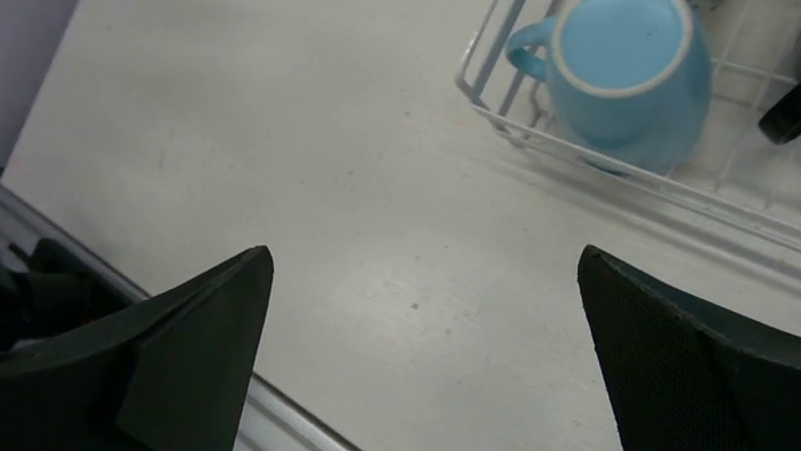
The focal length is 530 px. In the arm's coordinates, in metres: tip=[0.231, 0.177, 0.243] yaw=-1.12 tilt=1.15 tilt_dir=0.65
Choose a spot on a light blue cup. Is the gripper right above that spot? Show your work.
Light blue cup: at (625, 70)
Spot straight below the gripper: (568, 278)
Offset right in the picture ≈ 0.055 m
Offset up in the picture ≈ 0.078 m
Picture right, in the arm's axes = (cos(yaw), sin(yaw)) = (cos(-1.12), sin(-1.12)) = (0.436, -0.900)
Picture up, in the arm's axes = (-sin(yaw), cos(yaw)) = (0.900, 0.436)
Move = offset right · picture right + offset up · picture up = 0.055 · (0.436, -0.900) + 0.078 · (0.900, 0.436) = (0.094, -0.015) m
New position = tip + move = (0.231, 0.177) + (0.094, -0.015) = (0.325, 0.162) m
Length of the move = √(0.094² + (-0.015)²) = 0.095 m
Lined up (within 0.02 m)? 0.095 ≥ 0.02, so no
